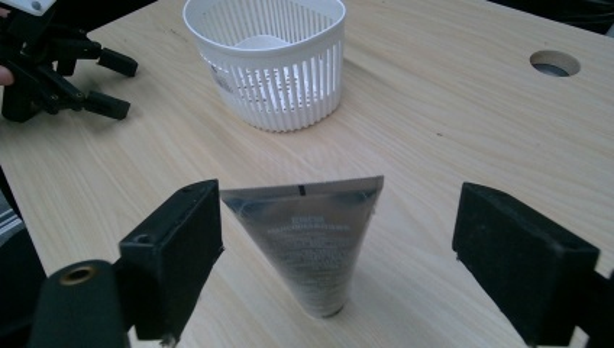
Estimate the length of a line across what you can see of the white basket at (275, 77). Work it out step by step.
Physical size ≈ 11.8 cm
Edges: (210, 65), (341, 65)
Apparent size = 341 − 210 = 131 px
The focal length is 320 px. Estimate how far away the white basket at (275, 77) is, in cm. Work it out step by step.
Depth = focal length × physical size ÷ apparent size = 320 × 11.8 ÷ 131 = 28.8 cm
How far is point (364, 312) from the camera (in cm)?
22.0
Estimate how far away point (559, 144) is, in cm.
28.7
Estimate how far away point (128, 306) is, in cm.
6.6
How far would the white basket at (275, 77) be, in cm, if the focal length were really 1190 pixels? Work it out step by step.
Depth = focal length × physical size ÷ apparent size = 1190 × 11.8 ÷ 131 = 107.2 cm
